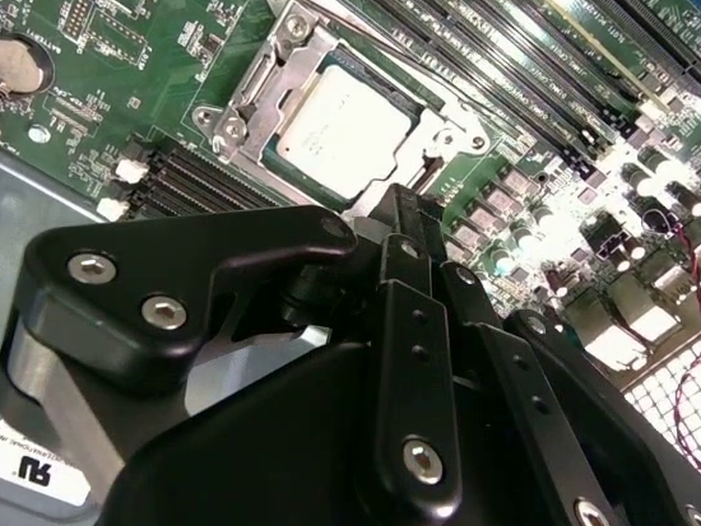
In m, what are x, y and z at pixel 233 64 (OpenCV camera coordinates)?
(-0.044, -0.075, 0.189)

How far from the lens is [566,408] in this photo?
3.99 inches

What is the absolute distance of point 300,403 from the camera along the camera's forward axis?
0.243ft

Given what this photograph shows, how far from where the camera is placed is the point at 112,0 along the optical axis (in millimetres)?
179

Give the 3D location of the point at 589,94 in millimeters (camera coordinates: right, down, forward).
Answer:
(90, -63, 183)

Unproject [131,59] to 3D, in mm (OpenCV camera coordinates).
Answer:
(-83, -77, 190)

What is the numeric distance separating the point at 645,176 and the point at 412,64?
10.5 cm

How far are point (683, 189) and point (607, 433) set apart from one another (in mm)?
158

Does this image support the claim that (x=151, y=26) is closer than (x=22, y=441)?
No

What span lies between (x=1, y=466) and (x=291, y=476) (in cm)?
11.6

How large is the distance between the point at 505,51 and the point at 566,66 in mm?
24

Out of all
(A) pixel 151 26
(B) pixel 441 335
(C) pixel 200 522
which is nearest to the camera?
(C) pixel 200 522

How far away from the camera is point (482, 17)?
0.172 m

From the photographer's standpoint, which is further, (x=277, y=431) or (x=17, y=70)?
(x=17, y=70)

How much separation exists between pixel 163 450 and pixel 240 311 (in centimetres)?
4.1

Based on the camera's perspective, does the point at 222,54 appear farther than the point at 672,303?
No

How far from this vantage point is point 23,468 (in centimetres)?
14.0

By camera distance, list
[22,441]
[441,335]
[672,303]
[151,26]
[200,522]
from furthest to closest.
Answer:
[672,303], [151,26], [22,441], [441,335], [200,522]

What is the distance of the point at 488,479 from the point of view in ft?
0.244

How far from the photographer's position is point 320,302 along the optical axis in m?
0.111

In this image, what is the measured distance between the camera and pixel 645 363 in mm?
216

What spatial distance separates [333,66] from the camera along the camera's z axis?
0.590 feet
